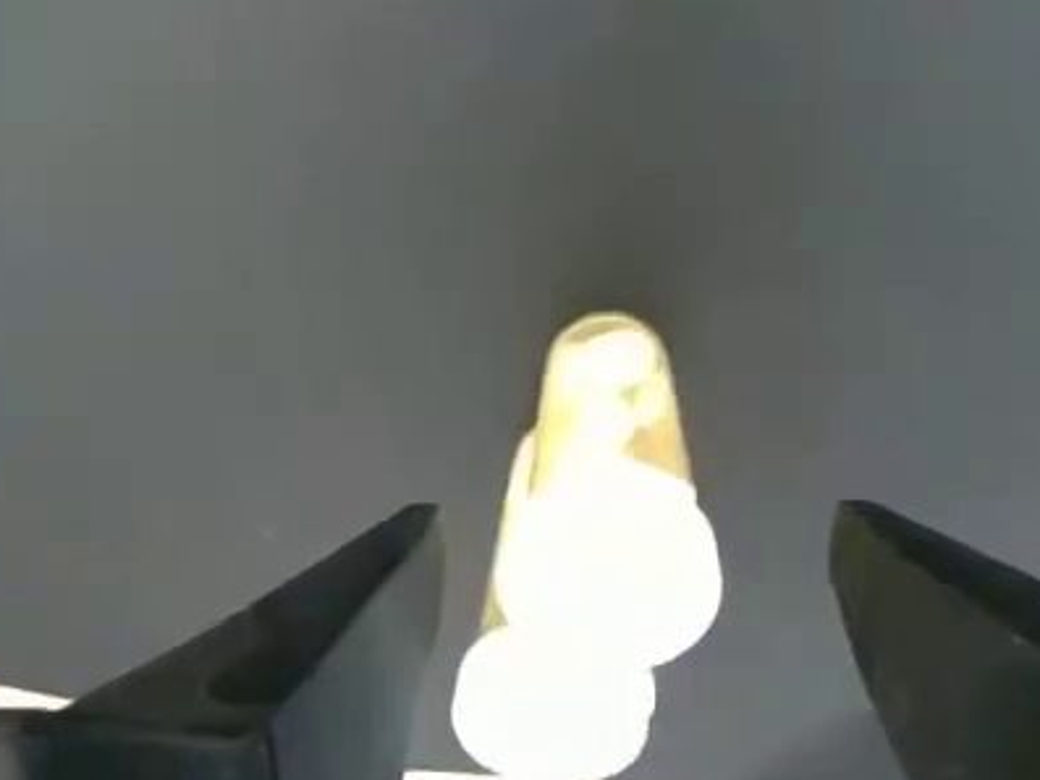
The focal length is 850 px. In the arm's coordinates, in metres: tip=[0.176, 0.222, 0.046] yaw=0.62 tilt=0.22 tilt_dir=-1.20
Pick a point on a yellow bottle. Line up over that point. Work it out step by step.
Yellow bottle: pixel (598, 503)
Going straight down, the gripper lands at: (636, 532)
Offset right in the image ≈ -0.005 m
Offset up in the image ≈ 0.006 m
Image right, in the arm's axes = (cos(yaw), sin(yaw)) = (cos(0.62), sin(0.62)) = (0.814, 0.581)
Image up, in the arm's axes = (-sin(yaw), cos(yaw)) = (-0.581, 0.814)
Move = offset right × image right + offset up × image up = -0.005 × (0.814, 0.581) + 0.006 × (-0.581, 0.814) = (-0.008, 0.002) m
New position = tip + move = (0.176, 0.222) + (-0.008, 0.002) = (0.168, 0.224) m
Distance to move = √((-0.008)² + 0.002²) = 0.008 m
Lined up already (within 0.02 m)? 0.008 < 0.02, so yes
